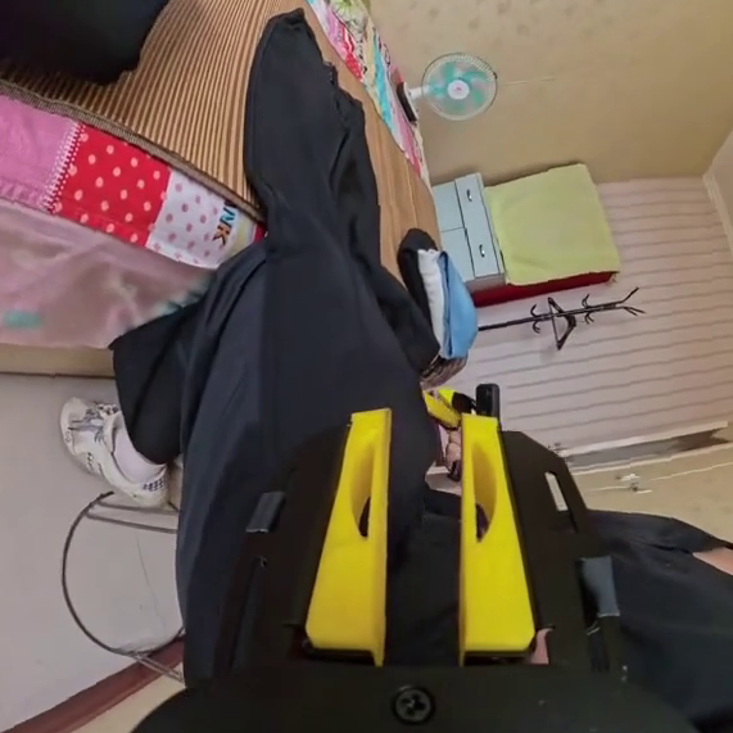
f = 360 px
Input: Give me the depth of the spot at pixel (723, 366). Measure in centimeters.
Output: 198.4 centimeters.
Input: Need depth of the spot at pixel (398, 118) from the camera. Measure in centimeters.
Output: 142.1 centimeters.
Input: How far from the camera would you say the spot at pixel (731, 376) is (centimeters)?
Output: 194.4 centimeters.
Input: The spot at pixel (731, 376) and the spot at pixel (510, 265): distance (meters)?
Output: 2.089 meters.
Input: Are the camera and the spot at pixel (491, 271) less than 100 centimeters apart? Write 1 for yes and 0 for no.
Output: 0
